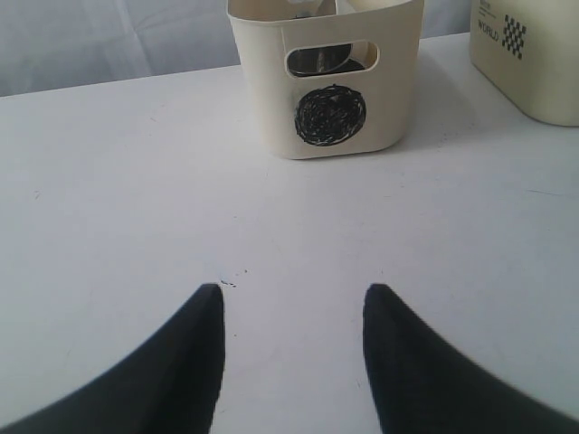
**Give me the range from the camera to the circle bin near x=326, y=82.**
About 36.3 centimeters.

**Tell me if the spot at x=15, y=193 is farther away than the spot at x=474, y=296.**
Yes.

**Determine whether the spot at x=174, y=86 is positioned farther from the camera than the spot at x=434, y=95.**
Yes.

**please estimate depth for the spot at x=30, y=357**
About 28.7 centimeters.

**Tell me the distance from the viewpoint to the spot at x=166, y=334.**
About 9.0 centimeters.

**Check whether the distance from the camera to the spot at x=43, y=44 is below 110 centimeters.**
Yes.

**Measure how far the spot at x=174, y=86 and the circle bin near x=326, y=82 are from each other.**
About 35.5 centimeters.

